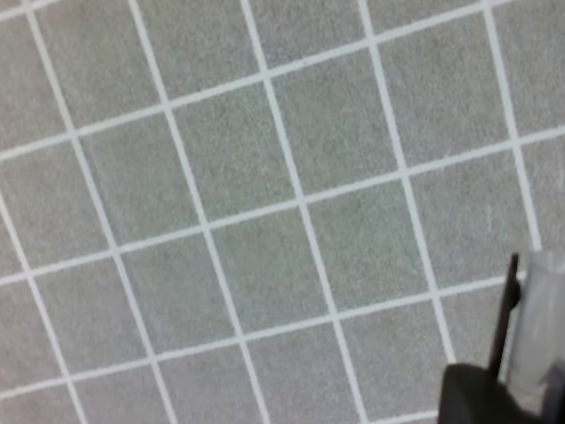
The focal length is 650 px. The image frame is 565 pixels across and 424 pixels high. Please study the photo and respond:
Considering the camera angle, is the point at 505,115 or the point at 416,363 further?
the point at 416,363

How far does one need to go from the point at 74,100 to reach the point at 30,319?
0.09 m

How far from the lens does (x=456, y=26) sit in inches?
9.14

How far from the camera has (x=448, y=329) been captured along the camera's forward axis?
25.3 centimetres

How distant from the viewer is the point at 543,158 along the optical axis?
9.37 inches

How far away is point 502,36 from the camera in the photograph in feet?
0.76

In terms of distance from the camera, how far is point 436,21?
0.763 ft

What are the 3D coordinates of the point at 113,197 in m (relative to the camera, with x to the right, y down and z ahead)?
(-0.067, -0.006, 0.255)

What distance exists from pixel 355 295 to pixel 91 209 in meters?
0.11

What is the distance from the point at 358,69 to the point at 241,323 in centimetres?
10.8

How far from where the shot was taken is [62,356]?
0.27 m

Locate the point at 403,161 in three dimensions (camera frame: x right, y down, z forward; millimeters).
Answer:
(44, -18, 243)

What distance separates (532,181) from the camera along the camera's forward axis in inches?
9.44

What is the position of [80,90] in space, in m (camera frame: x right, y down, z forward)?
(-0.077, -0.046, 0.248)

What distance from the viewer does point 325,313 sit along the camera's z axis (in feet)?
0.84

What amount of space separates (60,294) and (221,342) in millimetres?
70

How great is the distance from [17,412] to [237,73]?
0.17 m

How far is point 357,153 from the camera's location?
0.799 ft

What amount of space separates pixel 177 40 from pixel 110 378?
141mm

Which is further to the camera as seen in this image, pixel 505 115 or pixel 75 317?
pixel 75 317

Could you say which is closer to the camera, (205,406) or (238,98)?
(238,98)
